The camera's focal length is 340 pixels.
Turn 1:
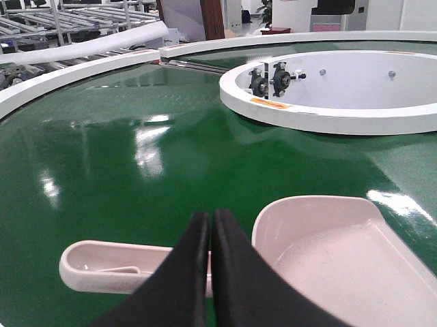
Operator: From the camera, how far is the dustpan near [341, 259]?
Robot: The dustpan near [341, 259] lies at roughly 316 mm from the camera.
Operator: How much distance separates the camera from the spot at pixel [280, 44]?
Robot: The picture puts the spot at pixel [280, 44] at a depth of 1582 mm.
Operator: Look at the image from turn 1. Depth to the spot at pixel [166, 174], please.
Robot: The z-distance from the camera to the spot at pixel [166, 174] is 495 mm.
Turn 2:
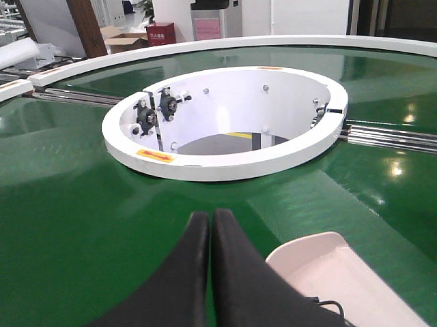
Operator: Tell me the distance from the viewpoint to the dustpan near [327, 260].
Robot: The camera depth at the dustpan near [327, 260] is 427 mm.
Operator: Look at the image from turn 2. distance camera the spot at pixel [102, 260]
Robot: The picture puts the spot at pixel [102, 260] at a depth of 469 mm.
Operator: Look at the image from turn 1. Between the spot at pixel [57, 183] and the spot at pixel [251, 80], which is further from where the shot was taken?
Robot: Comparing how far the spot at pixel [251, 80] and the spot at pixel [57, 183] are from the camera, the farther is the spot at pixel [251, 80].
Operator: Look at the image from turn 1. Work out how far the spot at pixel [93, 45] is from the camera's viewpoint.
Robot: From the lens, the spot at pixel [93, 45] is about 1718 mm away.
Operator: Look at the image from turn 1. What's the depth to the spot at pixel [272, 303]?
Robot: Looking through the camera, the spot at pixel [272, 303] is about 65 mm away.
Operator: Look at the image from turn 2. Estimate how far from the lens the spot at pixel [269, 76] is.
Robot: The distance between the lens and the spot at pixel [269, 76] is 1084 mm.
